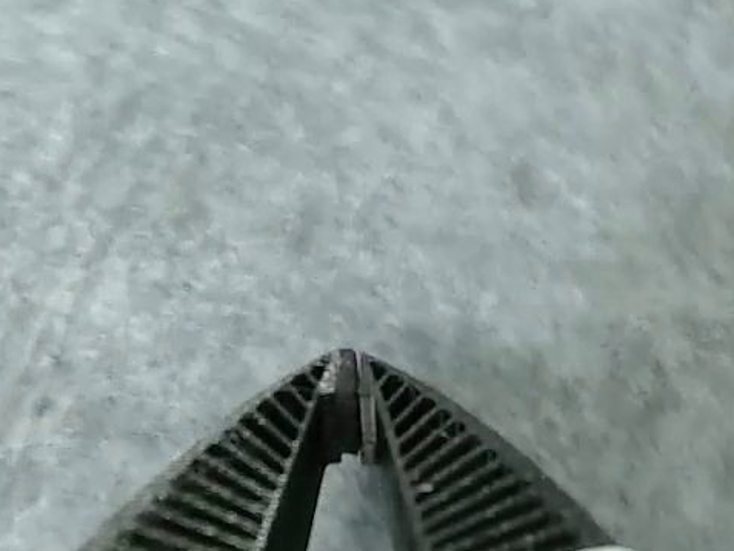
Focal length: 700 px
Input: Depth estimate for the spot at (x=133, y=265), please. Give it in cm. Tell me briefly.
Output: Looking through the camera, the spot at (x=133, y=265) is about 14.5 centimetres away.
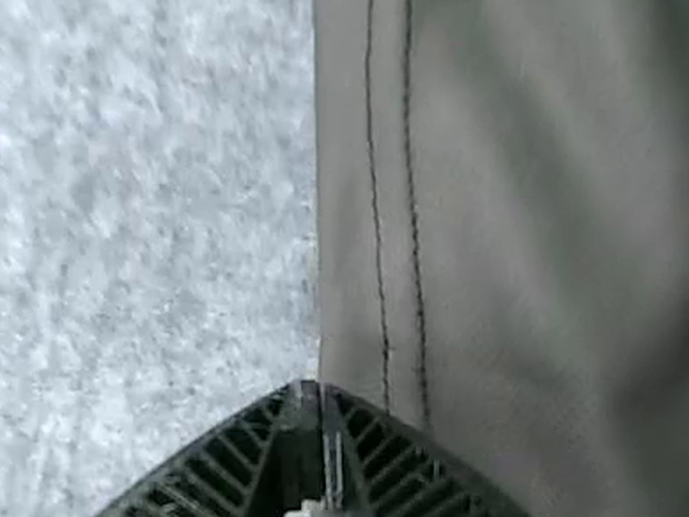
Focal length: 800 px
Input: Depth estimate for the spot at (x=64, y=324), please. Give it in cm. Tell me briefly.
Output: Looking through the camera, the spot at (x=64, y=324) is about 14.6 centimetres away.
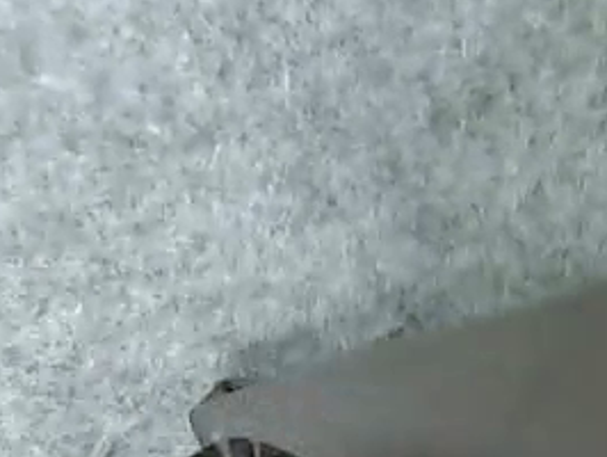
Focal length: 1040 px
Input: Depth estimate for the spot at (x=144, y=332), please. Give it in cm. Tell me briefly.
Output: Looking through the camera, the spot at (x=144, y=332) is about 17.9 centimetres away.
